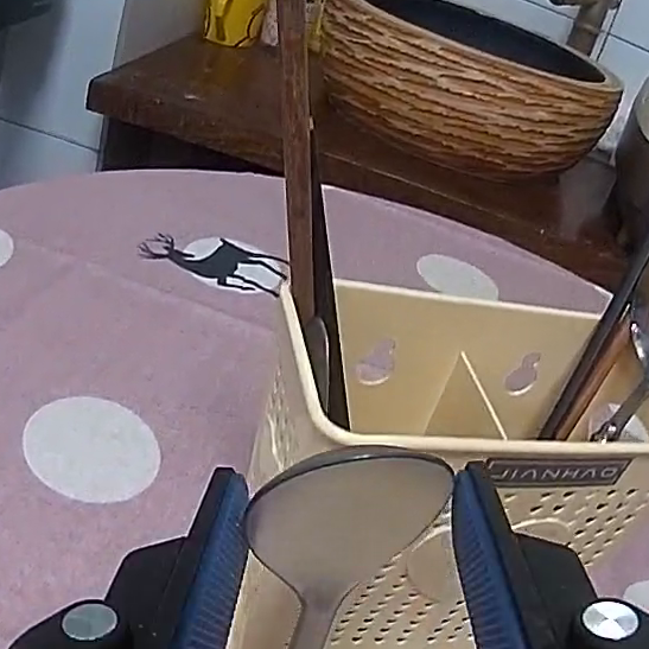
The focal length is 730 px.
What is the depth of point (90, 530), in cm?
29.9
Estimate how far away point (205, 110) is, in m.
0.762
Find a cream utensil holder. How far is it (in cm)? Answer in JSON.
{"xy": [452, 379], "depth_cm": 26.0}
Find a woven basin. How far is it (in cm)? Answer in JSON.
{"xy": [452, 83], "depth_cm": 72.1}
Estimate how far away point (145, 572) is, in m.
0.089
